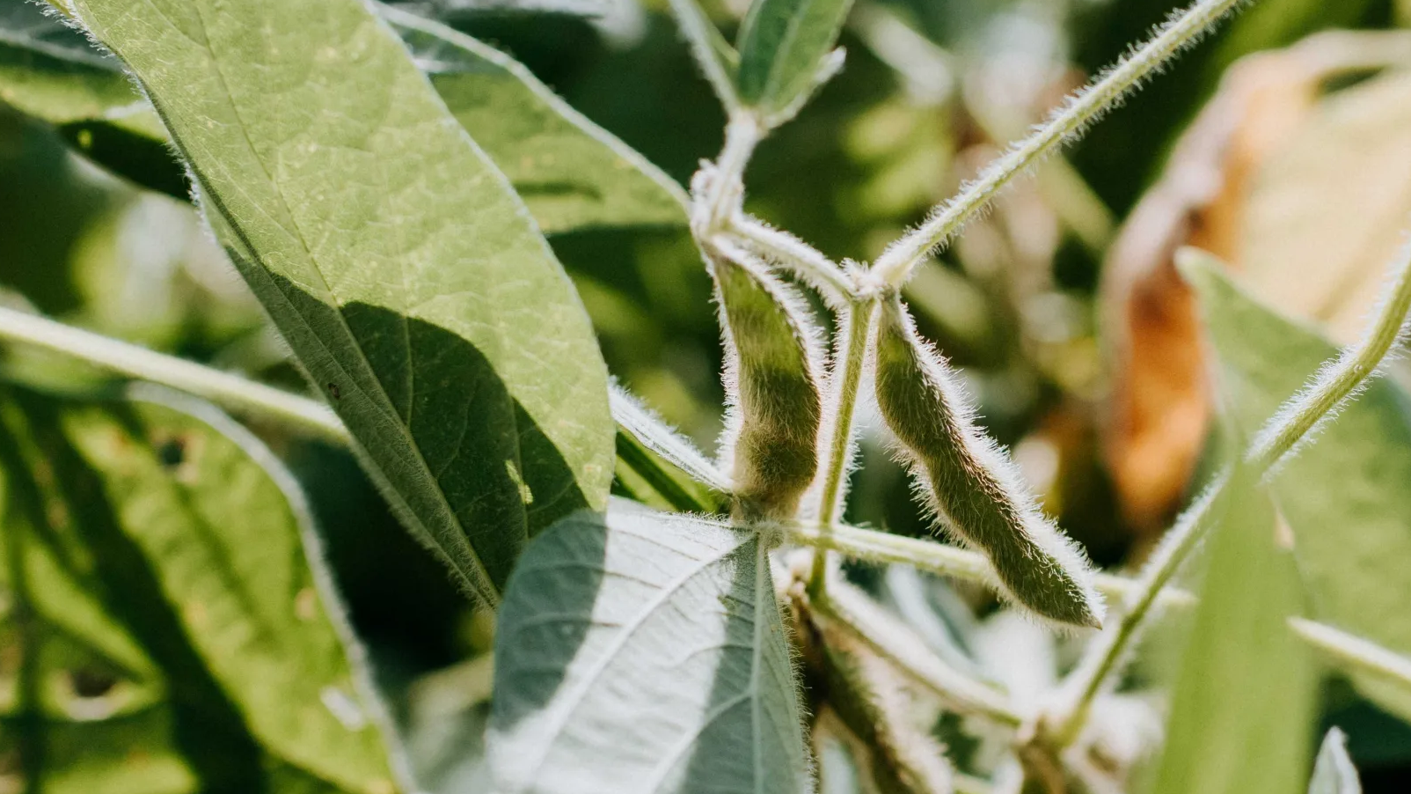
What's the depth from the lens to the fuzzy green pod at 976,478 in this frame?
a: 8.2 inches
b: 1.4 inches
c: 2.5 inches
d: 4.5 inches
a: 8.2 inches
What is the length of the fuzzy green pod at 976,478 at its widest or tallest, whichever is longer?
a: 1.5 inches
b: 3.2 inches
a: 1.5 inches
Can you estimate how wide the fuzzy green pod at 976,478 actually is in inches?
0.4 inches
